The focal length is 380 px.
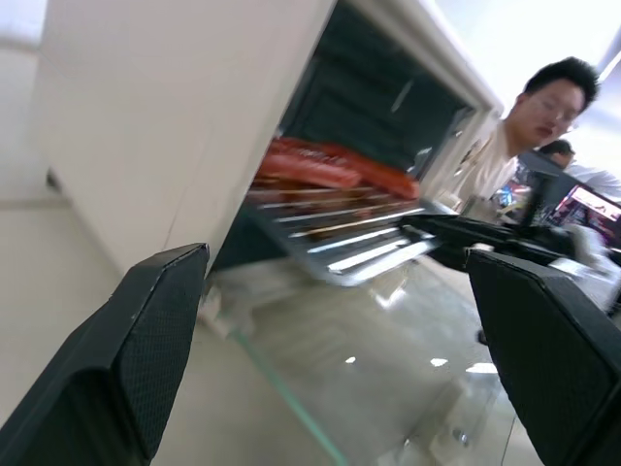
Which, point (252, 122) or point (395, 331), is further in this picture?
point (395, 331)

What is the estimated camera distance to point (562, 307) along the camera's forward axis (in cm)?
6.8

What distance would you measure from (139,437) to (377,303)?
25.9 centimetres

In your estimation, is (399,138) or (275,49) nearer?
(275,49)

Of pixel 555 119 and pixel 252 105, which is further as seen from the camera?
pixel 555 119

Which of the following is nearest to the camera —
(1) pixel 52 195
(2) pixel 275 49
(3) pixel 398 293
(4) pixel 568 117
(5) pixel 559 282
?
(5) pixel 559 282

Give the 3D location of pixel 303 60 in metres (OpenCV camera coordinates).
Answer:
(-0.002, -0.058, 0.127)

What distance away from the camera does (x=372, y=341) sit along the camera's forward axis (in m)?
0.265

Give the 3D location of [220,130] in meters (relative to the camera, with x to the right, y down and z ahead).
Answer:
(-0.034, -0.040, 0.147)

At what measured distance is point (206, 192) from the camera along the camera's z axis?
0.157m

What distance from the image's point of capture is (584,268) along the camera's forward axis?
240 millimetres

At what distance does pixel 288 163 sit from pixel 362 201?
0.069 meters

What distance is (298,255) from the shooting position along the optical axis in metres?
0.168

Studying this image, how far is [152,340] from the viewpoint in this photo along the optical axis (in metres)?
0.068

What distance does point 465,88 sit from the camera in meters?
0.300

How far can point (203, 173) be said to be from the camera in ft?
0.511

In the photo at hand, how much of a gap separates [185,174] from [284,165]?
10.5 cm

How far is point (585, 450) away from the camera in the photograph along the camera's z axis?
0.062m

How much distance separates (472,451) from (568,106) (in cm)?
96.8

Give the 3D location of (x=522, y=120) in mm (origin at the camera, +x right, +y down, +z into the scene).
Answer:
(524, -281, 935)

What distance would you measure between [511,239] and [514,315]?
0.232 metres

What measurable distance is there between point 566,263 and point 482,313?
192 millimetres

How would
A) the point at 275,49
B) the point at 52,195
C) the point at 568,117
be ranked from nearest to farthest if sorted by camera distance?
the point at 275,49, the point at 52,195, the point at 568,117
